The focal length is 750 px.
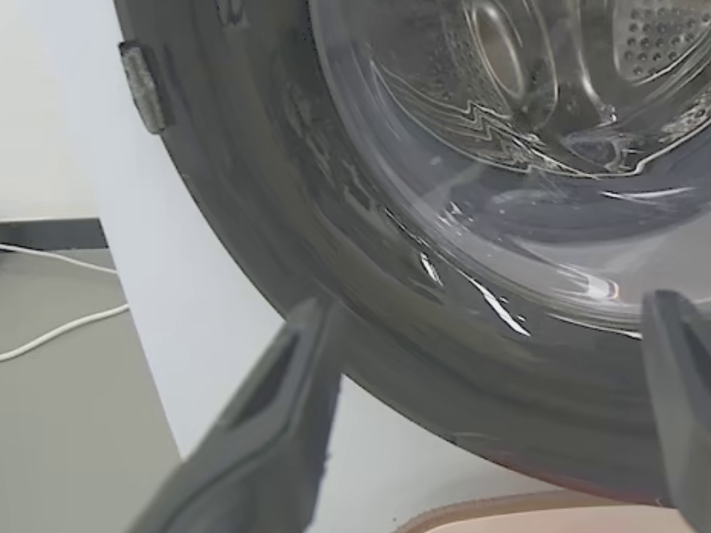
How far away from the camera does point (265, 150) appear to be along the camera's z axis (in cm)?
43.7

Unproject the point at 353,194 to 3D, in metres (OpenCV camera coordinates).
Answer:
(-0.001, -0.042, 0.456)

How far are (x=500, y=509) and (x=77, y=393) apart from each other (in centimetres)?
60.1

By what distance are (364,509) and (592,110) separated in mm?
372

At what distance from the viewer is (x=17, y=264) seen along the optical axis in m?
1.236

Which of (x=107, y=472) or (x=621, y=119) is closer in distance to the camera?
(x=621, y=119)

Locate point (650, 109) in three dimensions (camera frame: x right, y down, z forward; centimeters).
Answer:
(18.5, -10.1, 45.4)

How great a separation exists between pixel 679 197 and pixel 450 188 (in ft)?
0.495

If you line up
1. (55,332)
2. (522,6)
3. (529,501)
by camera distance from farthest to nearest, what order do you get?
(55,332)
(529,501)
(522,6)

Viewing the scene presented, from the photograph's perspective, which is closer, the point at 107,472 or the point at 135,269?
the point at 135,269

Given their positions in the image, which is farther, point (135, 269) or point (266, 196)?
point (135, 269)

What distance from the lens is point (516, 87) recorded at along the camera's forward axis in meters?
0.461

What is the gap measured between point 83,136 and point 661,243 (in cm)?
35.6

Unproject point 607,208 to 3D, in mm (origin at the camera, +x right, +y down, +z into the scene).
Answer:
(164, -38, 475)

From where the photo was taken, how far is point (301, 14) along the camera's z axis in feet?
1.382

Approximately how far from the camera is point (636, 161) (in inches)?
18.76

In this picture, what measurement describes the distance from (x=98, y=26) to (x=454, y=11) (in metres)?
0.191

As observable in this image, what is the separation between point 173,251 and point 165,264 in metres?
0.012

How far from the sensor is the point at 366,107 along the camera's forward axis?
45.7cm

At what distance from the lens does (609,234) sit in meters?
0.475

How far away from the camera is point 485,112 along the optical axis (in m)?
0.470

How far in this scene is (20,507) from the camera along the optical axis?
2.675 feet

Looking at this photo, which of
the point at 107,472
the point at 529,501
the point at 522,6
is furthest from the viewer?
the point at 107,472
